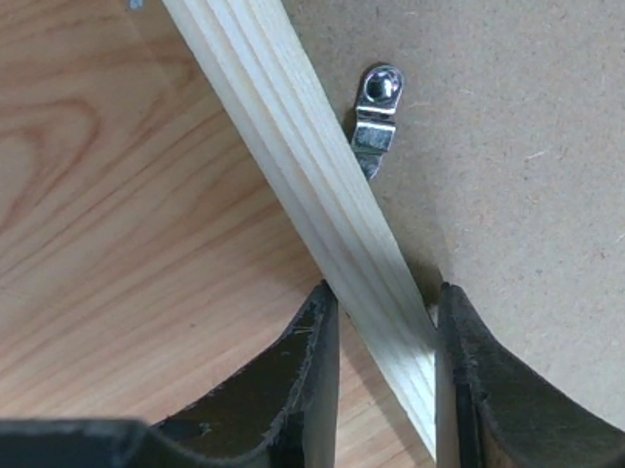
[request] Which is closest to the camera between the spot at pixel 239,222 and the spot at pixel 531,440?
[reply] spot at pixel 531,440
[request] Which is closest to the camera between the spot at pixel 576,425 and the spot at pixel 332,254?
[reply] spot at pixel 576,425
[request] Tell me the distance from the viewpoint to the spot at pixel 348,175. In centimetres, please.
[reply] 13
[request] Given 4.7 centimetres, is the spot at pixel 96,67 nearer the camera than that? Reply YES or NO.
[reply] NO
[request] Please report the distance between the lens and the spot at pixel 433,47. In centimetres, please.
[reply] 12
